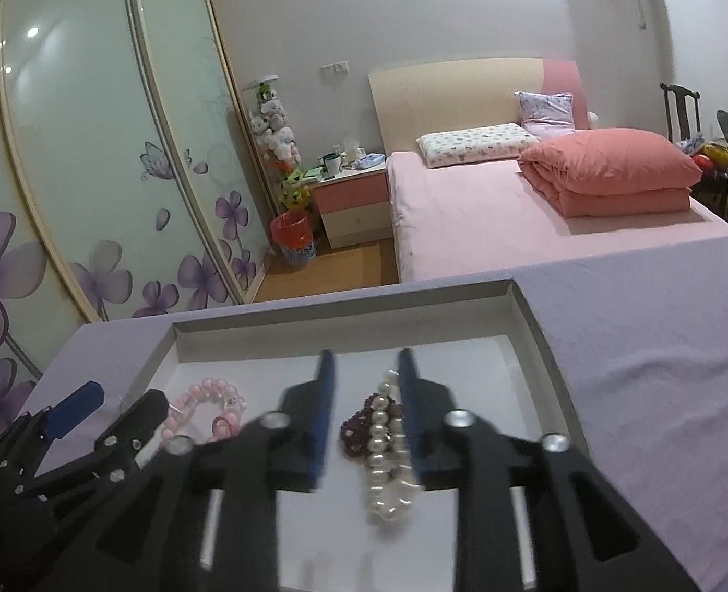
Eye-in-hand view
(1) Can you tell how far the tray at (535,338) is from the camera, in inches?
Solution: 7.4 in
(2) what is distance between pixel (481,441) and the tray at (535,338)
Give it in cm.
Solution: 14.4 cm
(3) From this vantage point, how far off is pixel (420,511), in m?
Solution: 0.140 m
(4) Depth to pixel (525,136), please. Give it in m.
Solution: 1.407 m
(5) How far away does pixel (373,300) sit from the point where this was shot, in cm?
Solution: 24.8 cm
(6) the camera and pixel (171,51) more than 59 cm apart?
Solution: Yes
